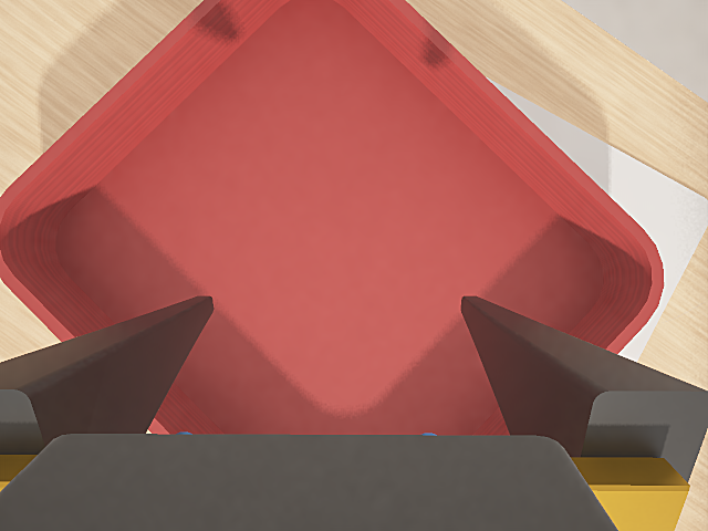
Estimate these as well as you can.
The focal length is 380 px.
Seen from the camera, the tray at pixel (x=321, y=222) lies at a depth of 0.199 m.
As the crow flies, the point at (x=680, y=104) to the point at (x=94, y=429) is 0.290 m.
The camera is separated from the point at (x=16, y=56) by 0.206 m.
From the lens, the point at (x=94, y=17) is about 0.207 m away.
